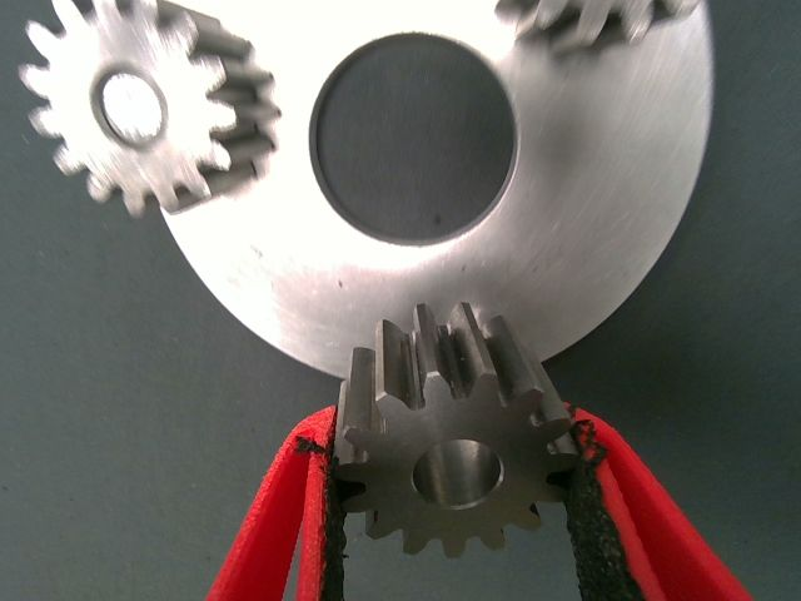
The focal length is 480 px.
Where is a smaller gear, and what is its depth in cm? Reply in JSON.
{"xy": [448, 385], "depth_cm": 7.5}
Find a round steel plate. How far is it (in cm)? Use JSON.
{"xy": [613, 119], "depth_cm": 11.3}
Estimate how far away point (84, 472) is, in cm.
17.2
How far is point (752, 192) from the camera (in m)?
0.125
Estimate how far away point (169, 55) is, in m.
0.088
